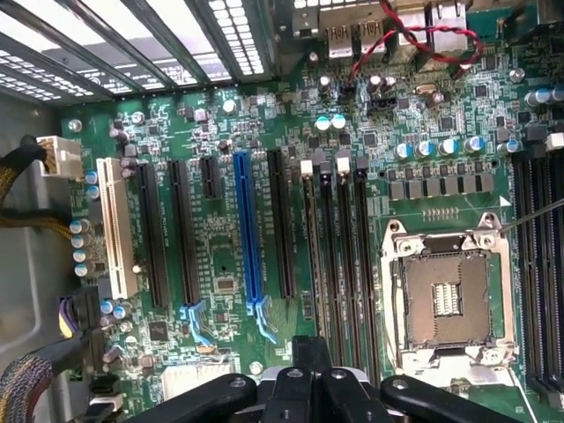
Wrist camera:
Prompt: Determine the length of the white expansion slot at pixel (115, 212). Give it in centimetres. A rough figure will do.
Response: 8cm.

